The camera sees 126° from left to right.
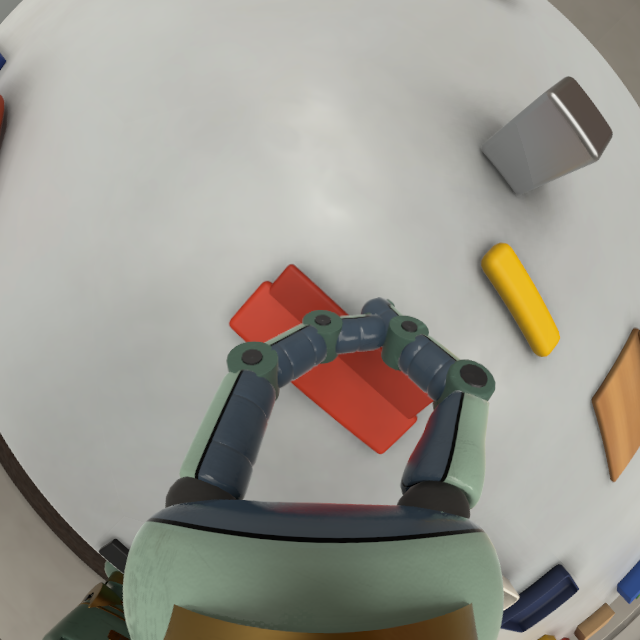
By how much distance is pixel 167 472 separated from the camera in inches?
5.53

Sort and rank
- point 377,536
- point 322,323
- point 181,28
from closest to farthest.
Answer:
1. point 377,536
2. point 322,323
3. point 181,28

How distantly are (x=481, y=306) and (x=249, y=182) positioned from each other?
0.132 metres

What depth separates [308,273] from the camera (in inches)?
5.18

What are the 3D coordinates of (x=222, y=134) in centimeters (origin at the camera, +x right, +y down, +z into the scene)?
(-5.1, -9.7, 12.4)

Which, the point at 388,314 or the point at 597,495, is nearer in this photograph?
the point at 388,314

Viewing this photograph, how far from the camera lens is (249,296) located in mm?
132

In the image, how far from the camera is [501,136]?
0.104 metres

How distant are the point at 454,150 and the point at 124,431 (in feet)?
0.813

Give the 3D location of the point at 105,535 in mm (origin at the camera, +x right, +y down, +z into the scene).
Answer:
(-180, 181, 147)

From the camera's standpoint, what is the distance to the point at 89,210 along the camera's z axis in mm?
126

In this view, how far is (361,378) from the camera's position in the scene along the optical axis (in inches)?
5.05

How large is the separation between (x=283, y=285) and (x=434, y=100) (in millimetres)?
137

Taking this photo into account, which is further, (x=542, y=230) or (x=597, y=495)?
(x=597, y=495)

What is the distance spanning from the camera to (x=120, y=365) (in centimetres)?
13.4

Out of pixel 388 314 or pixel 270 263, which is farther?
pixel 270 263

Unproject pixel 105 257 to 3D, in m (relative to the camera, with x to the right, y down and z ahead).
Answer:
(-0.120, -0.035, 0.129)

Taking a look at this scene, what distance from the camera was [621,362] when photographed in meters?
0.132

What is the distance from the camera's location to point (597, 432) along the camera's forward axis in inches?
5.71

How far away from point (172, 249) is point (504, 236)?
174mm

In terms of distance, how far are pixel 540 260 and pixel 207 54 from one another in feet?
0.783

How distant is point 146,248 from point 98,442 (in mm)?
129

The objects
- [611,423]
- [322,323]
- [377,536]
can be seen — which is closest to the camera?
[377,536]
